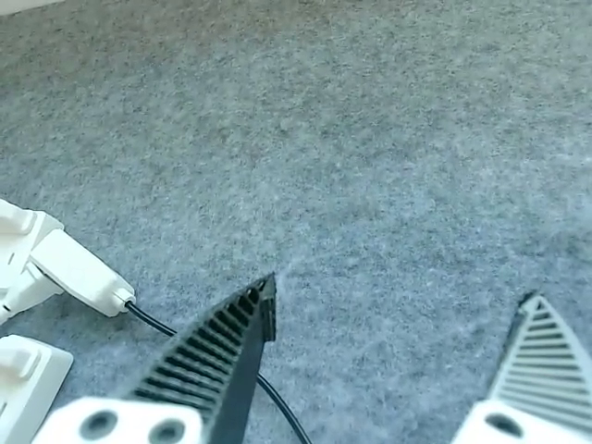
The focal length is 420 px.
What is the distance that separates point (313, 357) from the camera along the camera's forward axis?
0.191m

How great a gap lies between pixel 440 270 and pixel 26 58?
367mm

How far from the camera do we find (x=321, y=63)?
281mm

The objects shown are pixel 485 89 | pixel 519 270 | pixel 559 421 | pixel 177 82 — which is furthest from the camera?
pixel 177 82

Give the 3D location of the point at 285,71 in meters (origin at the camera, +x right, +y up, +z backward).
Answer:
(-0.007, 0.104, -0.284)

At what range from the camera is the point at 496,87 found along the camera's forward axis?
0.245m

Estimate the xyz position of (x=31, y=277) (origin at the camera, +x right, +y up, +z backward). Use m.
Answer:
(-0.133, -0.027, -0.211)

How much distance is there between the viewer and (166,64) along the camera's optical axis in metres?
0.311

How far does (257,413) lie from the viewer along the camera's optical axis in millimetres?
185

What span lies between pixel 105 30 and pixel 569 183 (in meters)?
0.351

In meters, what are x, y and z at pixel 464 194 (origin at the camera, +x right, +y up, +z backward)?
(0.087, 0.015, -0.216)

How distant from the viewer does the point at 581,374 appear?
0.080 m

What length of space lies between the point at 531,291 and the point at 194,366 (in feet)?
0.528

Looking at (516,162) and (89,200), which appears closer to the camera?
(516,162)

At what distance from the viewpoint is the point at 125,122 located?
28.9 cm

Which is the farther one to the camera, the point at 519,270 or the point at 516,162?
the point at 516,162

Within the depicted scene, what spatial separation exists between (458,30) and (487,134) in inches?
3.43

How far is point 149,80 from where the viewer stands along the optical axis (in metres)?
0.305

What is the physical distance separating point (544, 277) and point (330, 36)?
8.11 inches

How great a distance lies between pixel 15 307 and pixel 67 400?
0.054m

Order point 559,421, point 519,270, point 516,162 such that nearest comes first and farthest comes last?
point 559,421 < point 519,270 < point 516,162

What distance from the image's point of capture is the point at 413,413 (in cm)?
17.4

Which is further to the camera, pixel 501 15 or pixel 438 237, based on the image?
pixel 501 15
